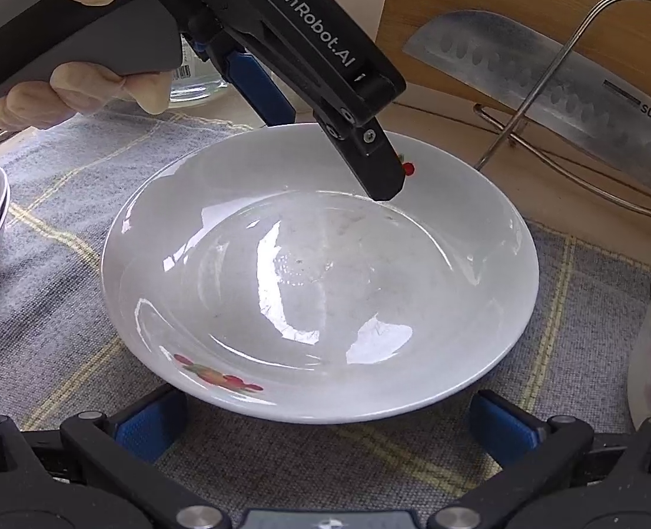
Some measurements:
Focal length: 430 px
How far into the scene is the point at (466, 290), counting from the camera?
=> 0.178 m.
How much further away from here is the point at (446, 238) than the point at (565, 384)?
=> 0.051 m.
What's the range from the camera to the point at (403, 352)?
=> 0.162 m.
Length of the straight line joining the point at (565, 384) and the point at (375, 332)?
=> 0.084 m.
